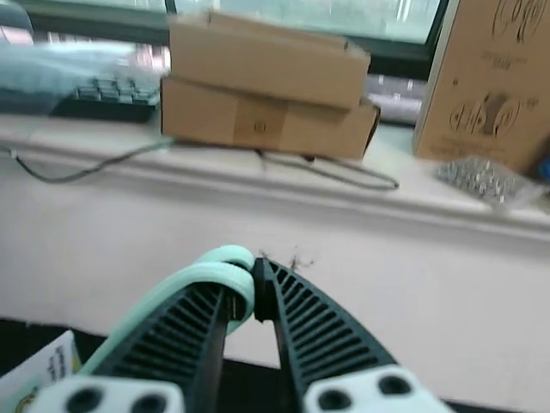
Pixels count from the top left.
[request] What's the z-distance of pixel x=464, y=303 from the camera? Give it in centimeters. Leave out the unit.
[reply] 37.3
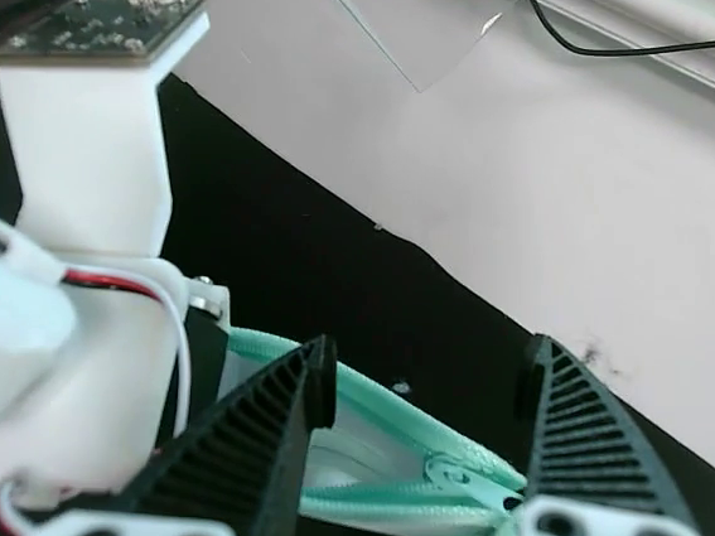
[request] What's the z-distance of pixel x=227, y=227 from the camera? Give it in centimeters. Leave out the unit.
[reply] 53.8
